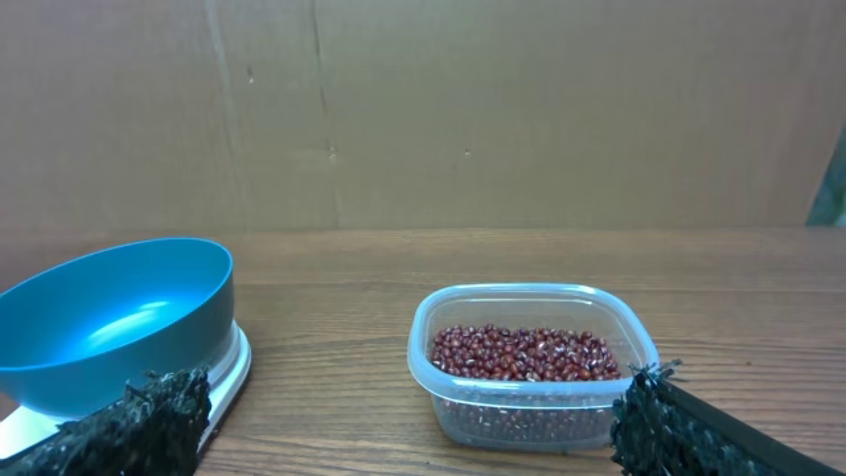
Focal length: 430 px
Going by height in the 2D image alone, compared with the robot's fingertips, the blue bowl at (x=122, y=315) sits higher.
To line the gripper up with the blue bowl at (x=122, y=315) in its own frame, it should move 0.262 m left and 0.147 m down.
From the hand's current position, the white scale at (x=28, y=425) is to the left.
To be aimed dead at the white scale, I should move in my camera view down.
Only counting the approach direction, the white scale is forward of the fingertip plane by 0.147 m.
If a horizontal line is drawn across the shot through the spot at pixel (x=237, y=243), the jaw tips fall below it.
